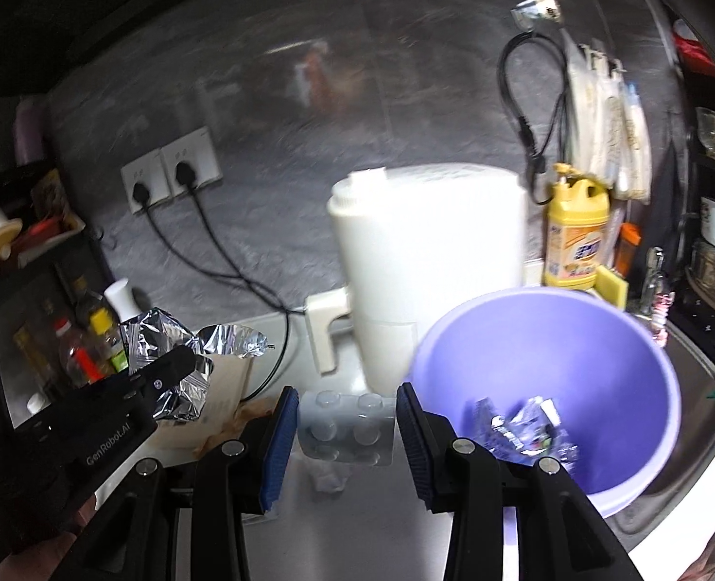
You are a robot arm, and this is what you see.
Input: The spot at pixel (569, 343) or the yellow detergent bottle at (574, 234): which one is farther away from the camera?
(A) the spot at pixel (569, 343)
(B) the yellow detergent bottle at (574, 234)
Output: B
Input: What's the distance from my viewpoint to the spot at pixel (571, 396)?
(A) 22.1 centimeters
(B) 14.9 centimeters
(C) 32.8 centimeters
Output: A
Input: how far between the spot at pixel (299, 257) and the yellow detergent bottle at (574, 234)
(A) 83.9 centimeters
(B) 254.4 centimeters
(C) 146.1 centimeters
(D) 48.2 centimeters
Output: D
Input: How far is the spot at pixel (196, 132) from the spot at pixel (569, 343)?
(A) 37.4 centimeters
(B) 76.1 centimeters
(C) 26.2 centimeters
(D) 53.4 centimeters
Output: D
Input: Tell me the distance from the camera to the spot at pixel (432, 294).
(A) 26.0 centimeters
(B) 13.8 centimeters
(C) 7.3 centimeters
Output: A
